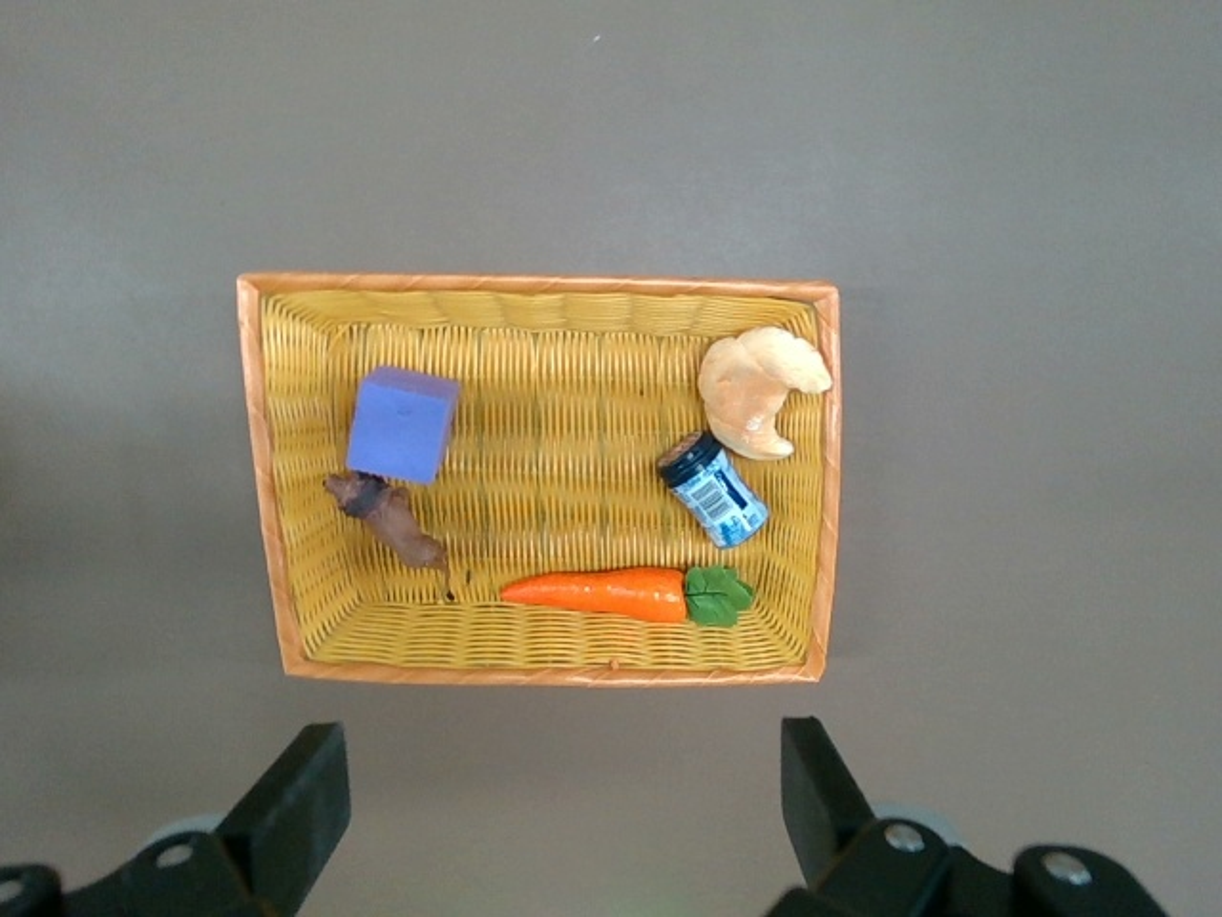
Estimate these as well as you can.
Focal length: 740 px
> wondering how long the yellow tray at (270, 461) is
That's around 399 millimetres.
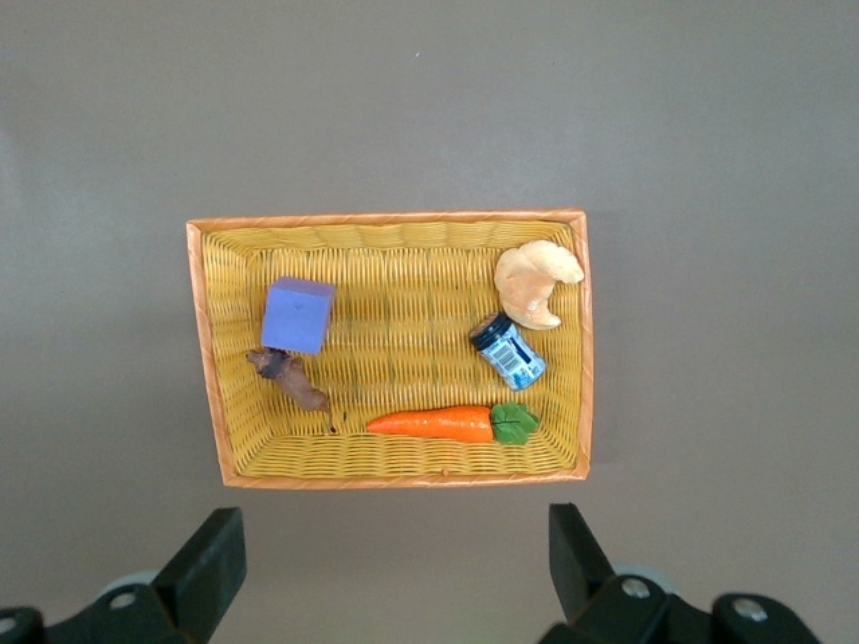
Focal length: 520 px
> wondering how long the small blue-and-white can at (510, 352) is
That's around 81 millimetres.
